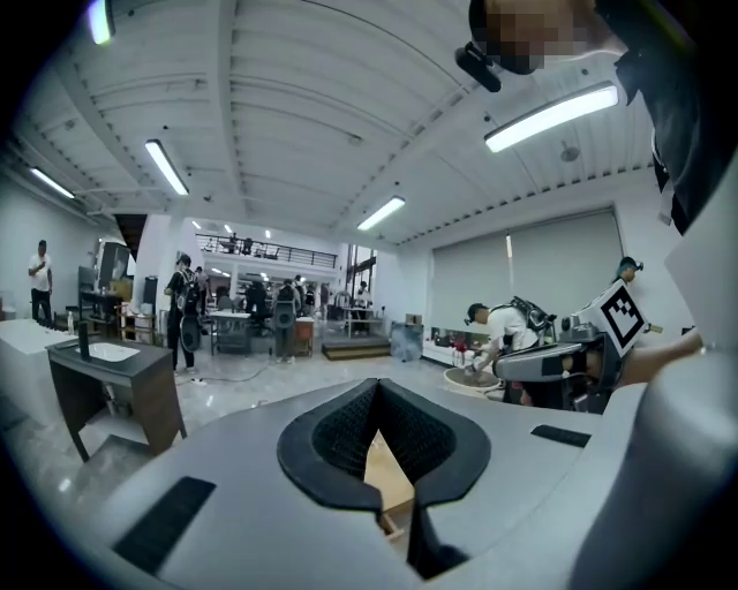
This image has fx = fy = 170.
Checking: how far is the spot at column 450, row 333 from my camera right now?
1. 5.8 metres
2. 3.4 metres
=> 2
So how far away from us is the spot at column 296, row 349 in this picture?
1. 10.8 metres
2. 6.0 metres
3. 3.3 metres
=> 3
Out of the spot at column 275, row 373 and the spot at column 294, row 334, which is closer in?
1. the spot at column 275, row 373
2. the spot at column 294, row 334
=> 1
Camera distance of the spot at column 277, row 308?
1. 2.8 metres
2. 1.3 metres
=> 1
Estimate depth: the spot at column 227, row 207.
1. 1.6 metres
2. 2.6 metres
3. 4.3 metres
=> 2
What's the z-distance of the spot at column 388, row 294 from the camera?
1. 2.5 metres
2. 19.9 metres
3. 10.0 metres
4. 5.0 metres
=> 4
If I drew a straight line from the spot at column 450, row 333 to the spot at column 294, row 334, how long would it be?
1. 4.4 metres
2. 3.1 metres
3. 1.5 metres
4. 2.2 metres
=> 2
Measure how far the spot at column 388, row 294 and the spot at column 277, row 308 are from each other.
1. 3.1 metres
2. 4.7 metres
=> 1
